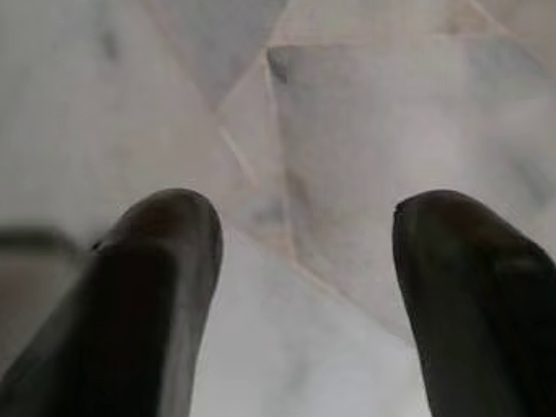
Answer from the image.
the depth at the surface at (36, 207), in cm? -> 60.3 cm
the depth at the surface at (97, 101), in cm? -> 60.3 cm
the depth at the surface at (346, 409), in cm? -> 66.5 cm
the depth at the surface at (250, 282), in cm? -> 63.8 cm
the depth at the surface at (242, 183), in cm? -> 62.9 cm
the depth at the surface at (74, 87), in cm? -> 59.9 cm
